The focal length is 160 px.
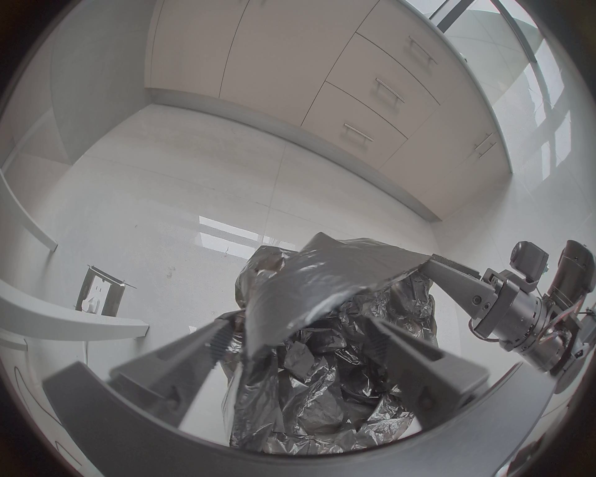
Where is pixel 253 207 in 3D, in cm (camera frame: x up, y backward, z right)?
(9.1, -46.0, -13.1)

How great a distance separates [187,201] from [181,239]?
11.6 cm

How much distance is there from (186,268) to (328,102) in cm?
74.2

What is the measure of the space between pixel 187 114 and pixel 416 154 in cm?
113.4

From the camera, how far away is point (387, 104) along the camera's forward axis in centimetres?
47.4

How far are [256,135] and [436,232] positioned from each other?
1443 mm

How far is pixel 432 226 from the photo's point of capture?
1.11 m

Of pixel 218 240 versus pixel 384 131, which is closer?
pixel 218 240

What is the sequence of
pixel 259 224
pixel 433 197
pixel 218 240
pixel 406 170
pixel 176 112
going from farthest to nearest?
pixel 433 197 → pixel 406 170 → pixel 176 112 → pixel 259 224 → pixel 218 240

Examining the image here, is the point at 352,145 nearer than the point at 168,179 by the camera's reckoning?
No

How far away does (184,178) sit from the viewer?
1.328 ft

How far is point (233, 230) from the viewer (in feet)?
1.32

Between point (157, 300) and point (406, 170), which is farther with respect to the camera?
point (406, 170)

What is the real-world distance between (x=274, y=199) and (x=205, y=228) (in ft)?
0.77

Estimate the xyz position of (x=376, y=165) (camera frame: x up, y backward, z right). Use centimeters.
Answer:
(37.9, -73.8, 41.0)

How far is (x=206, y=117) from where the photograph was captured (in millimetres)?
581

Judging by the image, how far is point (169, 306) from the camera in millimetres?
256

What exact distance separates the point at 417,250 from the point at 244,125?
1142 millimetres

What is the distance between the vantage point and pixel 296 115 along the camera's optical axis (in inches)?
22.61

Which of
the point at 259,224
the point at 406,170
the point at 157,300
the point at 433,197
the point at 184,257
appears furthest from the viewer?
the point at 433,197

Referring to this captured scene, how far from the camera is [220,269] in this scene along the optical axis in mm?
343

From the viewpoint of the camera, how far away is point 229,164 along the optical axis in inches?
19.73

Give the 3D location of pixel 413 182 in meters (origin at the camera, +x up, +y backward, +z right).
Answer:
(0.327, -0.774, 0.669)
